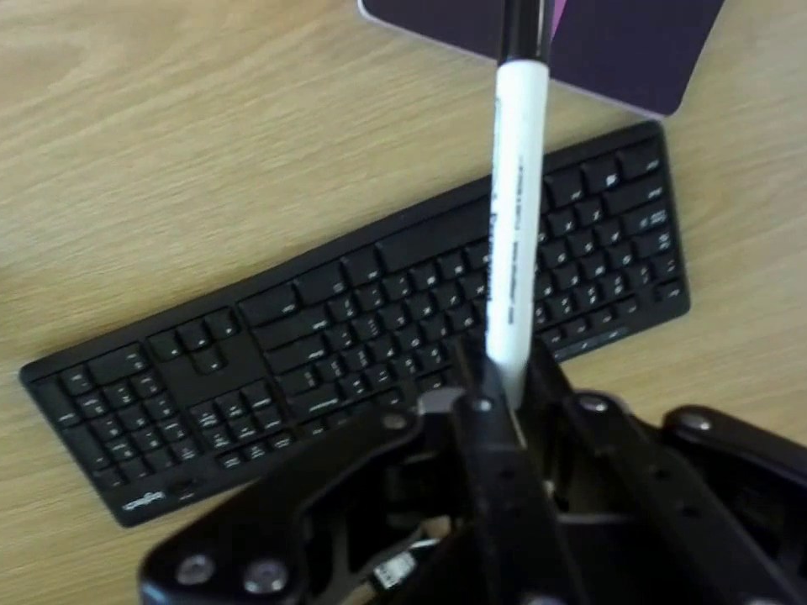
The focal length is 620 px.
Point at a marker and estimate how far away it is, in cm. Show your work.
Location: (522, 78)
Edges: (491, 202), (539, 204)
Size in pixels = sqrt((539 - 491)**2 + (204 - 202)**2) = 48 px
Real size ~ 1.1 cm
Depth = focal length * real size / size in pixels = 620 * 1.1 / 48 = 14.2 cm
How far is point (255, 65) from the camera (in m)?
0.348
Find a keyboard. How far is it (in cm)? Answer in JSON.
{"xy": [181, 400], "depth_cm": 40.5}
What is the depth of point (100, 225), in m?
0.372
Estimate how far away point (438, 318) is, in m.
0.408
